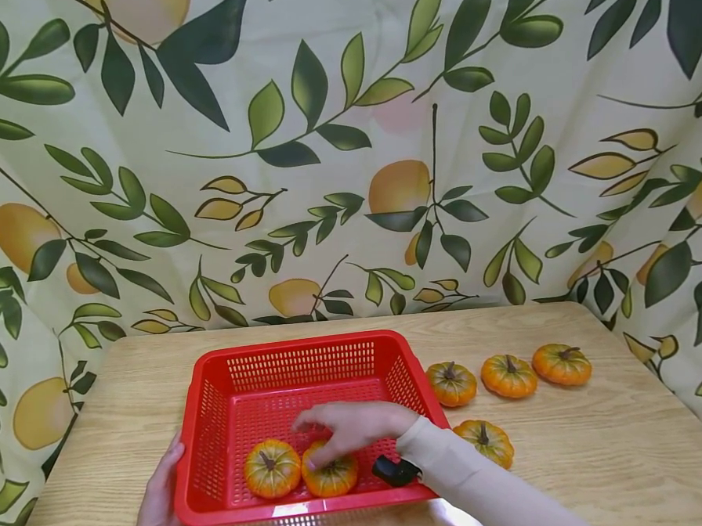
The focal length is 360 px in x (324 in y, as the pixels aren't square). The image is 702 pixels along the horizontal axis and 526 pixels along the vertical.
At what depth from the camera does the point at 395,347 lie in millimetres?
605

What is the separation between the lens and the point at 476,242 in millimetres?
730

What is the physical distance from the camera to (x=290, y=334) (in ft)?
2.433

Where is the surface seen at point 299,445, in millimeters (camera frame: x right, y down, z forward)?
(-80, 318, 555)

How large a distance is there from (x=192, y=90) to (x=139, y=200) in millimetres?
204

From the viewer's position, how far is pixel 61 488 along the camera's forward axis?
1.582 feet

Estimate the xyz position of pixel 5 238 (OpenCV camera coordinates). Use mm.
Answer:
(-491, -40, 449)

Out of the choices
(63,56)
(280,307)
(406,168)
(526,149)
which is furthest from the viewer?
(280,307)

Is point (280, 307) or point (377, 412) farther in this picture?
point (280, 307)

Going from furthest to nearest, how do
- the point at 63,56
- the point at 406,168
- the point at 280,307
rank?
the point at 280,307 → the point at 406,168 → the point at 63,56

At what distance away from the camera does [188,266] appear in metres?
0.631

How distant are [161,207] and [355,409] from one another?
437 millimetres

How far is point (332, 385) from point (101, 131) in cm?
56.1

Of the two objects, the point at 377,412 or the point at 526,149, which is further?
the point at 526,149

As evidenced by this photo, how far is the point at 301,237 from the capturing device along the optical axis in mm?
615

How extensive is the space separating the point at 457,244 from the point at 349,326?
27.6 centimetres

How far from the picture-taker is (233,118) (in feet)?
1.511

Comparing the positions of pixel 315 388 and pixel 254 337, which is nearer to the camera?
pixel 315 388

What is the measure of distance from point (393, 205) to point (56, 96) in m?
0.485

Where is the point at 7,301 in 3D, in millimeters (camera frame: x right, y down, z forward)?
(-467, 59, 428)

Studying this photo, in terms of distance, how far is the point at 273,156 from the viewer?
19.99 inches

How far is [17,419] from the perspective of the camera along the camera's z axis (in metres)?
0.449

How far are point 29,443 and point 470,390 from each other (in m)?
0.680
